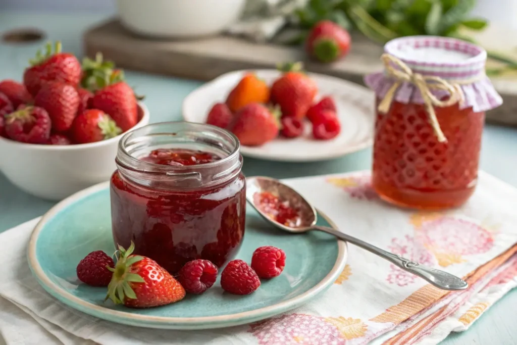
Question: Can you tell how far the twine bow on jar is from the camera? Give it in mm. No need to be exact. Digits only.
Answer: 646

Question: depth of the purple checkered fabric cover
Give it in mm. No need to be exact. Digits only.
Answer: 644

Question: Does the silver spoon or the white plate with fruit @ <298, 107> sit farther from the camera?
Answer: white plate with fruit

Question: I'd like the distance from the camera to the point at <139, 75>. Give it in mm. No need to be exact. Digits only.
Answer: 992

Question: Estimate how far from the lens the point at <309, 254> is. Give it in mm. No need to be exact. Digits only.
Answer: 606

